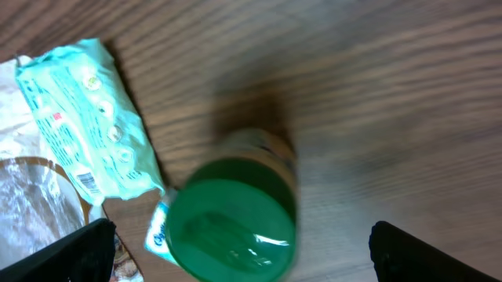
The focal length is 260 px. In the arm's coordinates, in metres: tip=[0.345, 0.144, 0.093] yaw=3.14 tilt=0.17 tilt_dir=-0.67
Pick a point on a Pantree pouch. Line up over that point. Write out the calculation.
Pantree pouch: pixel (88, 120)
Going straight down, the gripper lands at: (255, 204)
Error right in the picture ≈ -0.129 m
Error up in the picture ≈ 0.018 m
Picture right, in the arm's axes = (cos(yaw), sin(yaw)) = (cos(3.14), sin(3.14)) = (-1.000, 0.002)
Picture up, in the arm's axes = (-sin(yaw), cos(yaw)) = (-0.002, -1.000)
Move = error right × picture right + error up × picture up = -0.129 × (-1.000, 0.002) + 0.018 × (-0.002, -1.000) = (0.129, -0.018) m
New position = tip + move = (0.345, 0.144) + (0.129, -0.018) = (0.474, 0.126) m
Length of the move = √(0.129² + (-0.018)²) = 0.130 m
Lined up to begin with (within 0.02 m)? 0.130 ≥ 0.02, so no
